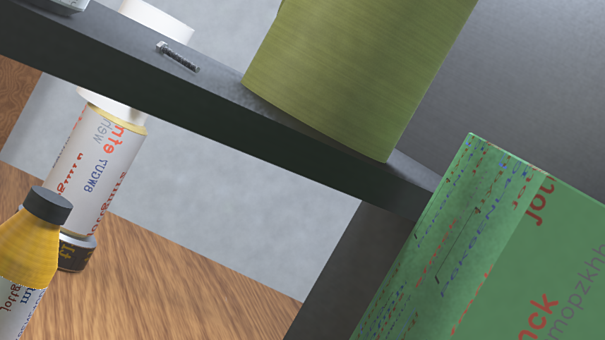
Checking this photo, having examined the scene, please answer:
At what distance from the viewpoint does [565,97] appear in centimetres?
69.8

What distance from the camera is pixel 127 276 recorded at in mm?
1168

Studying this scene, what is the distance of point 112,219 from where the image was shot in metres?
1.366

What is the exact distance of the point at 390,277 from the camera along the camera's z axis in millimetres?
509

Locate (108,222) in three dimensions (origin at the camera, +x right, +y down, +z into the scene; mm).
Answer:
(-236, 64, 1341)

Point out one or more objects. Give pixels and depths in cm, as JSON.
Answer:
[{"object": "can", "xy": [93, 166], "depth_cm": 104.7}, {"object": "bolt", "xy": [176, 57], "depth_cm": 44.6}, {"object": "bottle", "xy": [20, 264], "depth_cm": 70.4}]

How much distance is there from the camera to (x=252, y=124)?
0.431 m

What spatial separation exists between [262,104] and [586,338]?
204 millimetres

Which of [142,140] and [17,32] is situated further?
[142,140]

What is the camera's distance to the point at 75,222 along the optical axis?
105.7cm

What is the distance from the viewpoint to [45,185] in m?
1.064

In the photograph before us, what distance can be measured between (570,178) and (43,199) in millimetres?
333

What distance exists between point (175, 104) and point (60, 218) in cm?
33.9

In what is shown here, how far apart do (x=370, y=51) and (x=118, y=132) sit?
1.867 ft

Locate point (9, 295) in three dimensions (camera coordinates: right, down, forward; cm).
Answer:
(-18.8, 8.1, 70.7)

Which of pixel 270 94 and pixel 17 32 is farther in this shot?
pixel 270 94

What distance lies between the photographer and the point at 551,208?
33.3 cm

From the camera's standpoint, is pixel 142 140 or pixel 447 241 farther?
pixel 142 140
